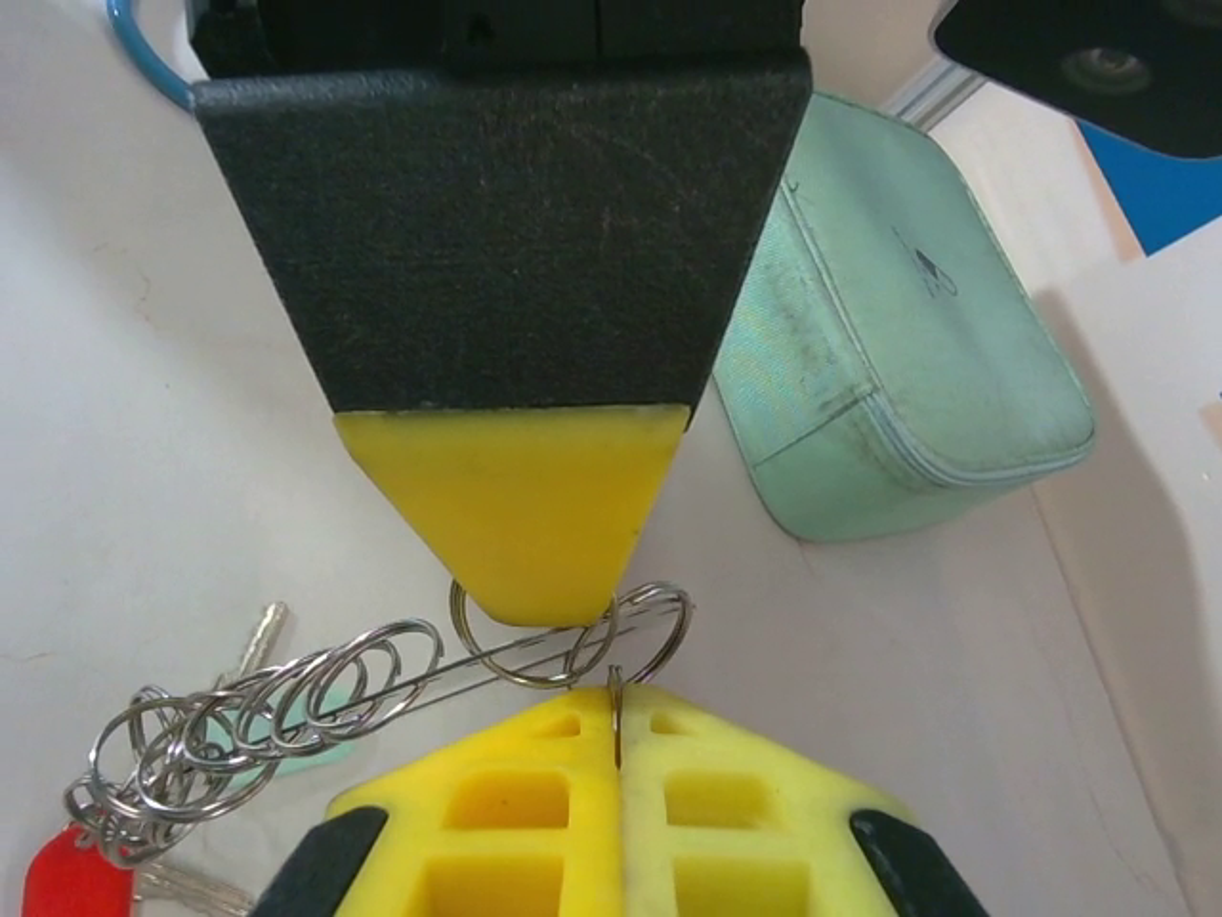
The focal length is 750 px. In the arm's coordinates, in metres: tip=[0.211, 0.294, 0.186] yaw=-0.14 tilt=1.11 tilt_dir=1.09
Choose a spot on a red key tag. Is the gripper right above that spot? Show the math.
Red key tag: at (69, 877)
Where the gripper would land: (281, 821)
Error right in the picture: about -0.047 m
Error up in the picture: about -0.016 m
Picture right, in the arm's axes = (cos(yaw), sin(yaw)) = (cos(-0.14), sin(-0.14)) = (0.990, -0.140)
Picture up, in the arm's axes = (-sin(yaw), cos(yaw)) = (0.140, 0.990)
Move = error right * picture right + error up * picture up = -0.047 * (0.990, -0.140) + (-0.016) * (0.140, 0.990) = (-0.049, -0.009) m
Target = tip + move = (0.211, 0.294) + (-0.049, -0.009) = (0.162, 0.285) m
Length of the move = sqrt((-0.049)^2 + (-0.009)^2) = 0.050 m
Lined up (within 0.02 m)? 0.050 >= 0.02, so no
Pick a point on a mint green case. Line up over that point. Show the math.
Mint green case: at (898, 386)
Where the gripper would land: (281, 821)
Error right in the picture: about 0.215 m
Error up in the picture: about 0.190 m
Picture right, in the arm's axes = (cos(yaw), sin(yaw)) = (cos(-0.14), sin(-0.14)) = (0.990, -0.140)
Picture up, in the arm's axes = (-sin(yaw), cos(yaw)) = (0.140, 0.990)
Move = error right * picture right + error up * picture up = 0.215 * (0.990, -0.140) + 0.190 * (0.140, 0.990) = (0.239, 0.158) m
Target = tip + move = (0.211, 0.294) + (0.239, 0.158) = (0.450, 0.452) m
Length of the move = sqrt(0.239^2 + 0.158^2) = 0.287 m
Lined up before the move (within 0.02 m)? 0.287 >= 0.02, so no
